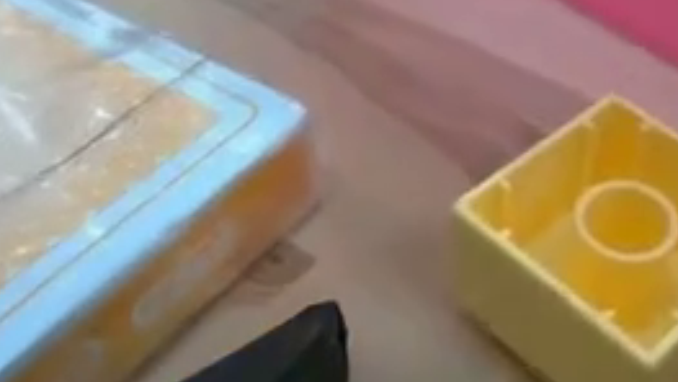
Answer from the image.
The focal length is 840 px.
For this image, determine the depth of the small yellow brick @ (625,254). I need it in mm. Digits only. 111
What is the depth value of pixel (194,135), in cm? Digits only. 12.8
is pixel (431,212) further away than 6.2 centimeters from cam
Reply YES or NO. YES.
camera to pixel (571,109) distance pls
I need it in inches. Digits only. 5.9
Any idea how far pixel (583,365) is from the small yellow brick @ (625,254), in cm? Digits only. 1.9
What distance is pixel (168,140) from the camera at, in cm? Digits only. 12.8
